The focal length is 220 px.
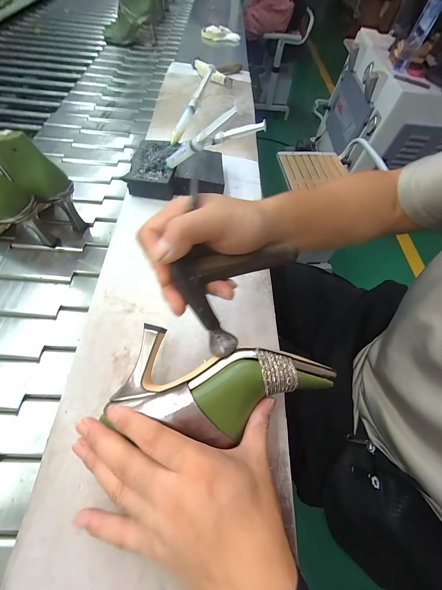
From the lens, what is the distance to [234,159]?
0.475m

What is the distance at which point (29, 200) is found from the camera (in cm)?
33.6

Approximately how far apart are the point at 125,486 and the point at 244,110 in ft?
2.534

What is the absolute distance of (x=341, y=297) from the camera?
0.484m

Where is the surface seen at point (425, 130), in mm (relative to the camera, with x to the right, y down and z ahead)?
(963, -776, 1058)

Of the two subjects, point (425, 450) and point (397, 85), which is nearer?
point (425, 450)

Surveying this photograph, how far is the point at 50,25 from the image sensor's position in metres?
1.052

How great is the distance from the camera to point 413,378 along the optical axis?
24.0cm

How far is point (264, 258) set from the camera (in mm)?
218

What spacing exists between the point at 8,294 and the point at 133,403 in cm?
31.7

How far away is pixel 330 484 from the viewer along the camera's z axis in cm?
31.6

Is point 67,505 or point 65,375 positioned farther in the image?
point 65,375

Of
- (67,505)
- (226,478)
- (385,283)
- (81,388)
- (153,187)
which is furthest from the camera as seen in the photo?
(385,283)

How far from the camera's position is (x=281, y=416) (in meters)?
0.257

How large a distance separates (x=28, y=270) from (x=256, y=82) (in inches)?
92.78

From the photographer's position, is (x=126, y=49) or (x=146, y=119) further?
(x=126, y=49)

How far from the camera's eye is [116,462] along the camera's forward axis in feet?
0.561

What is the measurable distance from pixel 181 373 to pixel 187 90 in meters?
0.738

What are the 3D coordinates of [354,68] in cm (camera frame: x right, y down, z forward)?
(75.2, -127.3, 126.6)

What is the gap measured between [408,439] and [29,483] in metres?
0.413

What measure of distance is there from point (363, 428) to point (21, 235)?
651 millimetres

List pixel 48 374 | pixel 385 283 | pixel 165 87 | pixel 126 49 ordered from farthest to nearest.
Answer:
1. pixel 126 49
2. pixel 165 87
3. pixel 385 283
4. pixel 48 374

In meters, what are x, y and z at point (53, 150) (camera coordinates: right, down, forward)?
(-0.402, -0.348, 0.541)
